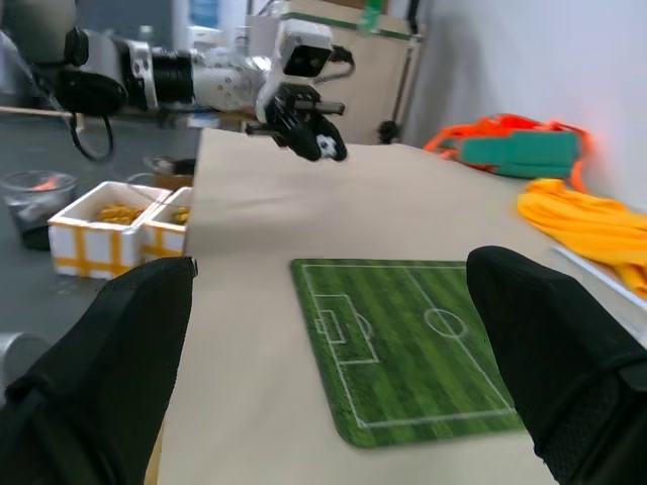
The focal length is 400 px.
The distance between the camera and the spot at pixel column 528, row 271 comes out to 8.0 cm.
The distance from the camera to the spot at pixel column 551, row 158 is 83.1 cm.
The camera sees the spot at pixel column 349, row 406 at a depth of 24.3 cm.
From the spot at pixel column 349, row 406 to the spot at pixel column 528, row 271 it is 19.1 cm.
